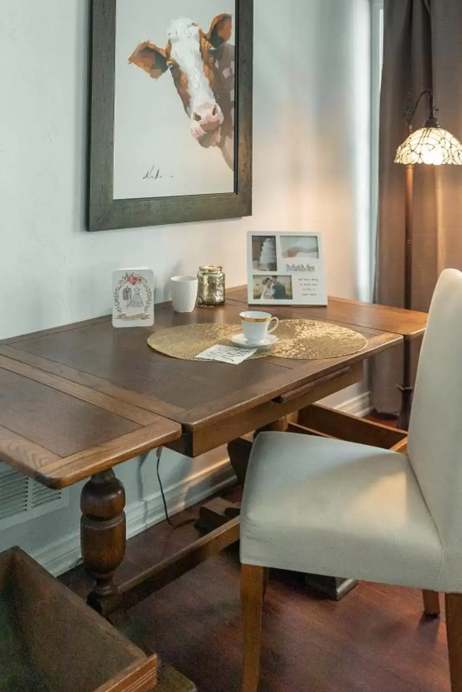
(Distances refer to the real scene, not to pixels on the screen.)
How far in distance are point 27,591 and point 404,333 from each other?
1.22m

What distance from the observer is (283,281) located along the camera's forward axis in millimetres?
2382

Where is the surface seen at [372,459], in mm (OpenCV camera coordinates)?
(368, 290, 1862)

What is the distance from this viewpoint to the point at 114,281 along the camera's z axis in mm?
2096

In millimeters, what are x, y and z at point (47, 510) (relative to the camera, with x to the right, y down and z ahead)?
(-547, 482, 2173)

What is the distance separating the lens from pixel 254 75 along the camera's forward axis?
2650 mm

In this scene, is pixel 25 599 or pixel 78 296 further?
pixel 78 296

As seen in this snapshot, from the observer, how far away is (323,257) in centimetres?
244

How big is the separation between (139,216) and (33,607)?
3.88ft

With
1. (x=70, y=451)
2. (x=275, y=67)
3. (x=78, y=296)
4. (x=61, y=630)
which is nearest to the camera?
(x=70, y=451)

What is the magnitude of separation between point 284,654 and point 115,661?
1.75ft

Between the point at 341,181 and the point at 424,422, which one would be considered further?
the point at 341,181

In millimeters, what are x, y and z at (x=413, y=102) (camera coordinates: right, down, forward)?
(819, -1093, 3025)

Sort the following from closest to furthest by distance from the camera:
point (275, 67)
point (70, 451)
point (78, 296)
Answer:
point (70, 451)
point (78, 296)
point (275, 67)

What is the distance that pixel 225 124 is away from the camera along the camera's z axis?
2.52 metres

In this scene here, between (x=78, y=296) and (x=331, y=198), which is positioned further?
(x=331, y=198)

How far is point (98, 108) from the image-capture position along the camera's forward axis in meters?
2.10

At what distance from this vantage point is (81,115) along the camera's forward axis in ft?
6.86

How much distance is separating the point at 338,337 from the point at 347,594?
0.77 metres

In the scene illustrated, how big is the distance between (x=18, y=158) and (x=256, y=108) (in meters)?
1.08

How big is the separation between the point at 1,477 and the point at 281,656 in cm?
89

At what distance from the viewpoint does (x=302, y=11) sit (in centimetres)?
282

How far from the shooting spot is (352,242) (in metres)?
3.31
